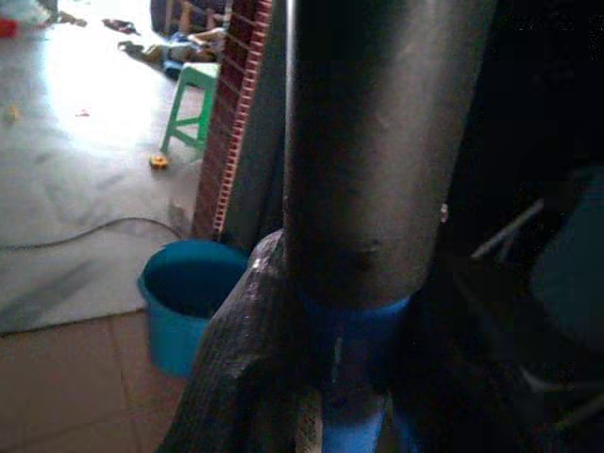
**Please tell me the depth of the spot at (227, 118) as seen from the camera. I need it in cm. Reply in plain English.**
The spot at (227, 118) sits about 92.9 centimeters away.

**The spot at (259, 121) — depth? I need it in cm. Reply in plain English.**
The spot at (259, 121) sits about 90.2 centimeters away.

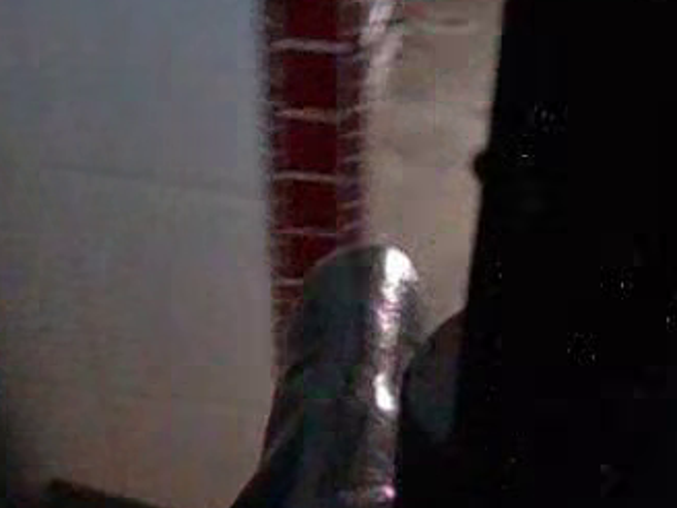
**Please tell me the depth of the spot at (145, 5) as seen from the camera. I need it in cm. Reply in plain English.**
The spot at (145, 5) sits about 58.8 centimeters away.

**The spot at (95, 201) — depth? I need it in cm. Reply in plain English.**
The spot at (95, 201) sits about 69.0 centimeters away.

